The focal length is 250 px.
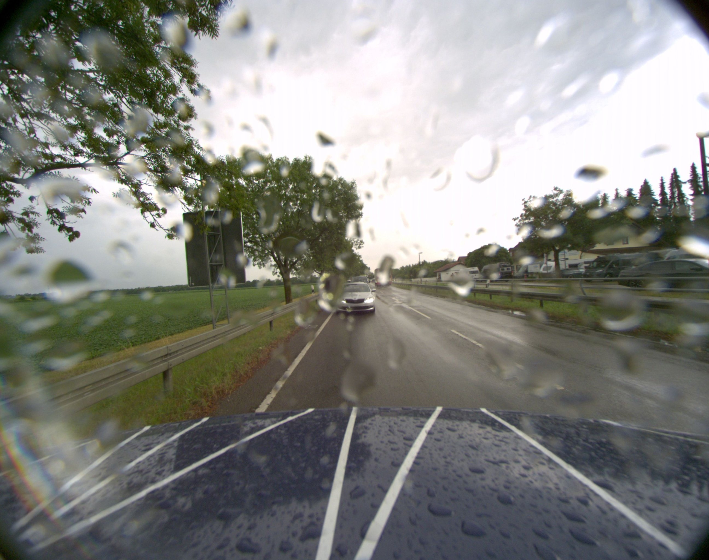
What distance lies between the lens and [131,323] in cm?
2108

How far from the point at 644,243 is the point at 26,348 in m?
64.4

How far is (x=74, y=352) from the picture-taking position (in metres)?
11.3

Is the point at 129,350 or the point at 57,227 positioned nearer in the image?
the point at 57,227

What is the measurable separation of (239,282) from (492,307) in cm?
1159

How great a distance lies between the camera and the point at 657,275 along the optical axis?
40.2 feet

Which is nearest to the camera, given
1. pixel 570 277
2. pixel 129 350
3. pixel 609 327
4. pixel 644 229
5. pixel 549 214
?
pixel 609 327

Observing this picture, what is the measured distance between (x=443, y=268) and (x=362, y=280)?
1822 inches

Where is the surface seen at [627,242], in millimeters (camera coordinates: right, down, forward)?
(39866, -5966, 36540)

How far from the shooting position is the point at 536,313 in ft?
32.0

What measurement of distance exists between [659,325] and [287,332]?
10.5 metres

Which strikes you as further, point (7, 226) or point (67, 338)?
point (67, 338)

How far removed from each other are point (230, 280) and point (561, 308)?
42.5 ft

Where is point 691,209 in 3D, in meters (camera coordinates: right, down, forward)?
(48.69, -10.58, 36.15)

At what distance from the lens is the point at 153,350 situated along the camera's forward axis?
421 inches

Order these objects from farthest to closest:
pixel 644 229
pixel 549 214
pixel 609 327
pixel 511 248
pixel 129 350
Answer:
pixel 511 248 > pixel 644 229 > pixel 549 214 > pixel 129 350 > pixel 609 327

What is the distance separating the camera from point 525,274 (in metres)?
32.9

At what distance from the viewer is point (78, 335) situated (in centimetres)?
1634

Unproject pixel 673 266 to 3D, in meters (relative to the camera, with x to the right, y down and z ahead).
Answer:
(15.18, -0.77, 11.90)

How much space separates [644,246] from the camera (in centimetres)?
3657

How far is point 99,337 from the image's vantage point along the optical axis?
47.7 ft

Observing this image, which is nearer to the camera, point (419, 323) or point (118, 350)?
point (419, 323)

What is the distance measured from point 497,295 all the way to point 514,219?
2207cm
